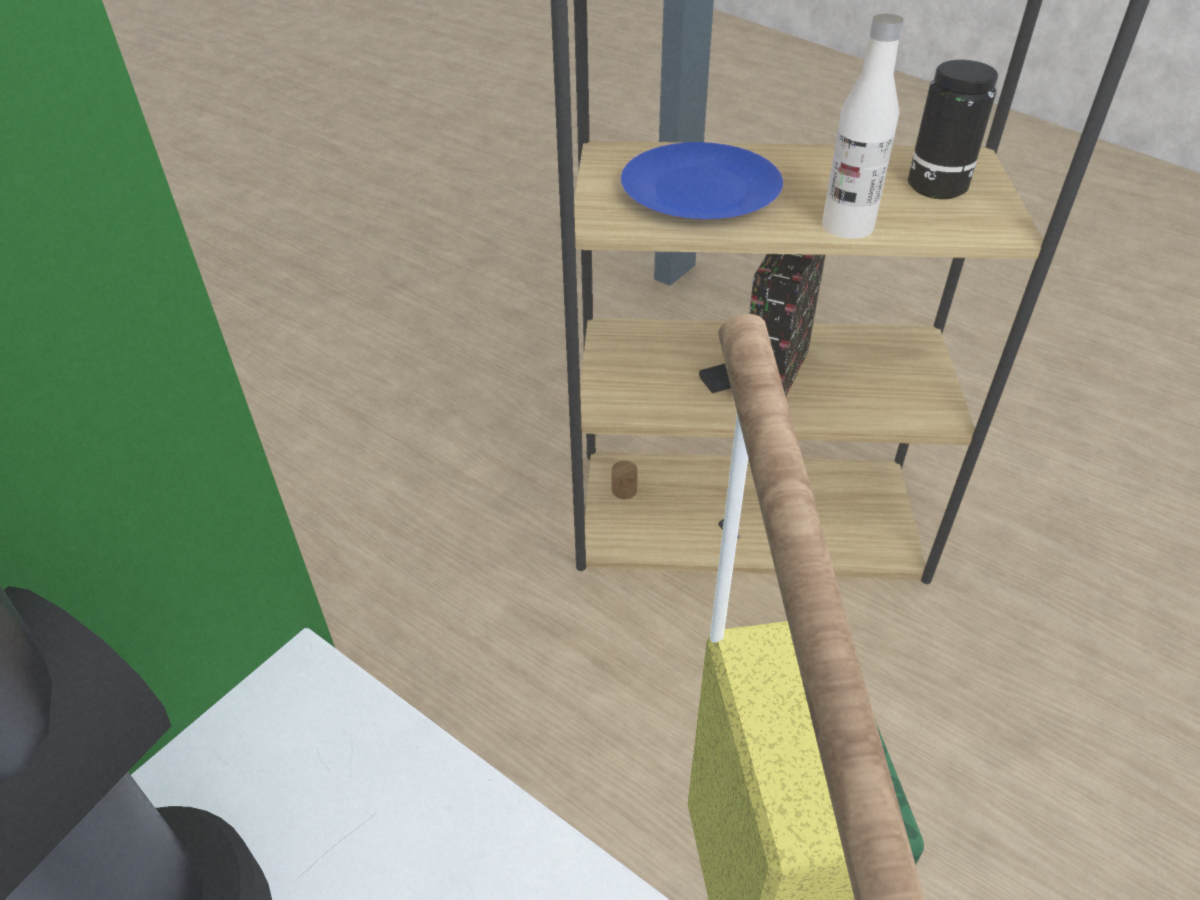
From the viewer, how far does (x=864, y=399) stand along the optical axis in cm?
129.9

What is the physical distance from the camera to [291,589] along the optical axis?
0.446m

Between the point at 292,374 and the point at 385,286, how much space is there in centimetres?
33.8

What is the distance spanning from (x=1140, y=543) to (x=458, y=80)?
233.5 centimetres

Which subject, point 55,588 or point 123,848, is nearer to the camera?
point 123,848

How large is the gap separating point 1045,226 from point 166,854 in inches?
93.06

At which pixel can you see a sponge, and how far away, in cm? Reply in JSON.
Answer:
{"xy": [766, 778], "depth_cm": 18.7}

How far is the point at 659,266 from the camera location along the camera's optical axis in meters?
2.035

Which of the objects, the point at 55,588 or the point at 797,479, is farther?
the point at 55,588

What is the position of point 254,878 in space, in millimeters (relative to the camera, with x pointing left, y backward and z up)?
(130, -347, -161)

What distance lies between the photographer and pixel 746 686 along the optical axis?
0.202 meters

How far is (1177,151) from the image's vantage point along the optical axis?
7.961 ft

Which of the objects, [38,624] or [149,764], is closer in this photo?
[38,624]

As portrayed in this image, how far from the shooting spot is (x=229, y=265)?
2135mm

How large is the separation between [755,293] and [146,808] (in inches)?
38.67

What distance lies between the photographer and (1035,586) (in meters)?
1.437

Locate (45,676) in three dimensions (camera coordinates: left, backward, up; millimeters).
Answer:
(144, -240, -59)

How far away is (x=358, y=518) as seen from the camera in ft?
5.106
